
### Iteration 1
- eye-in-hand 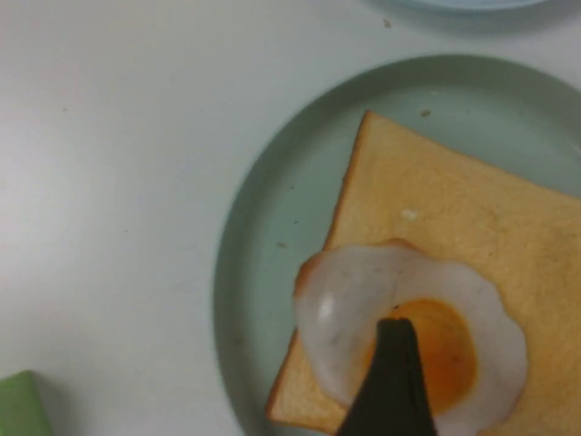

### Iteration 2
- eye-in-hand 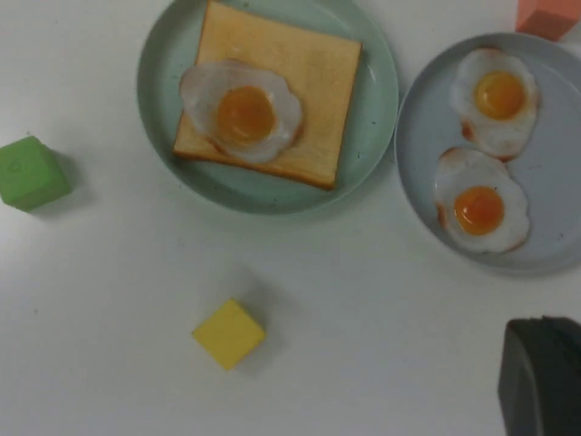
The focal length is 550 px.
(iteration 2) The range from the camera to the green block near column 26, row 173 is 14.1 inches.
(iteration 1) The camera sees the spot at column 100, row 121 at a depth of 8.2 inches.
